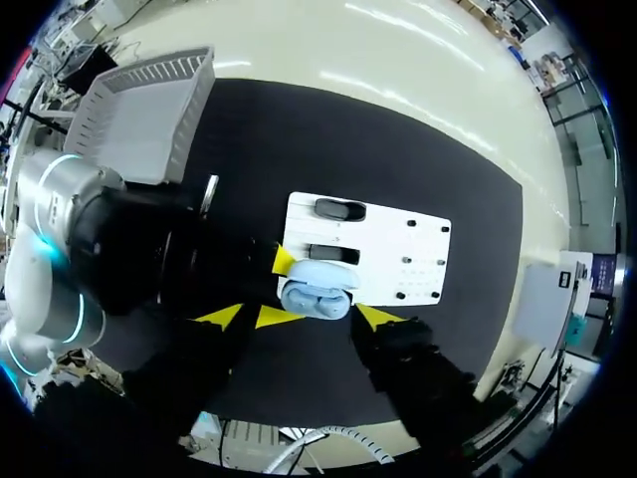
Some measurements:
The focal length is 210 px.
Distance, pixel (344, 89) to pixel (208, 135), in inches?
9.7 inches
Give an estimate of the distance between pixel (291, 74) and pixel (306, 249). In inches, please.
12.1 inches
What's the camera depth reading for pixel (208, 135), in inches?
11.2 inches
